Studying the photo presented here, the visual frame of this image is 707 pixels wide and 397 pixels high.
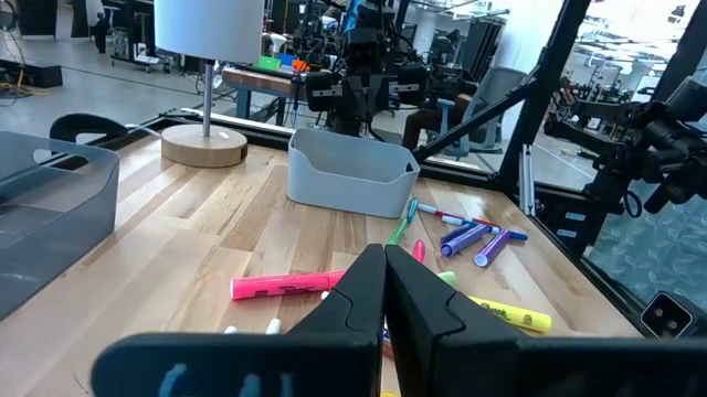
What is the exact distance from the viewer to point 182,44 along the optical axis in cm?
50.4

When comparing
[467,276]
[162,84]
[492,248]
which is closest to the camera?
[467,276]

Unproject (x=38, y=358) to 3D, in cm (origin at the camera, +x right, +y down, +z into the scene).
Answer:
(-21.4, 10.6, 23.9)

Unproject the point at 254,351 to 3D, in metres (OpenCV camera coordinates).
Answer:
(-0.010, 0.014, 0.034)

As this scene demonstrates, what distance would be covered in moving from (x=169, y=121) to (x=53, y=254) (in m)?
0.508

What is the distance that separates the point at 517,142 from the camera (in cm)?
75.5

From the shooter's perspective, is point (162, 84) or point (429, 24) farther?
point (162, 84)

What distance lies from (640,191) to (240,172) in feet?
2.908

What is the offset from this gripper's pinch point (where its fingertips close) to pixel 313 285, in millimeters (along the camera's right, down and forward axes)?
(-52, 62, 241)

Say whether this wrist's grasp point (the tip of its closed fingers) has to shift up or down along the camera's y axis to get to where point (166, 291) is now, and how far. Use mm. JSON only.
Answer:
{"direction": "down", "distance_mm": 61}

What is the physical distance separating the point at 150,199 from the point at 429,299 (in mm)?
474

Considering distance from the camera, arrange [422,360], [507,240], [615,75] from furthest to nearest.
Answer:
[615,75]
[507,240]
[422,360]

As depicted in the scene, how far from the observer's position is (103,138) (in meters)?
0.566

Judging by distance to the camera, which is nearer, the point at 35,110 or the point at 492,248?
the point at 492,248

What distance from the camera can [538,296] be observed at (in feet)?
1.416

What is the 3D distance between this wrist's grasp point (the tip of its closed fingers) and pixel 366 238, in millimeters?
367

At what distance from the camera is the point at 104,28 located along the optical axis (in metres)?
4.220

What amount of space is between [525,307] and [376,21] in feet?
1.551

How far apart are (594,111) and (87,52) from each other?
222.17 inches

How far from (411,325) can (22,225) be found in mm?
441

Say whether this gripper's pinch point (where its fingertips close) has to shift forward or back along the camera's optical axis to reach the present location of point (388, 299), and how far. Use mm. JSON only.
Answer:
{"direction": "back", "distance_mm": 22}

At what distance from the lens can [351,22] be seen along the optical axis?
0.599m

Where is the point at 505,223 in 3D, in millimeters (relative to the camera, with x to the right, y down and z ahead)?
(260, 37, 621)

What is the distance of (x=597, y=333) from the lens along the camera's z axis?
0.387m

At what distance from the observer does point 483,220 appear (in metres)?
0.619

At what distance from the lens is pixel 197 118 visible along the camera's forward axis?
0.778 m

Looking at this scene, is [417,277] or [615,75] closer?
[417,277]
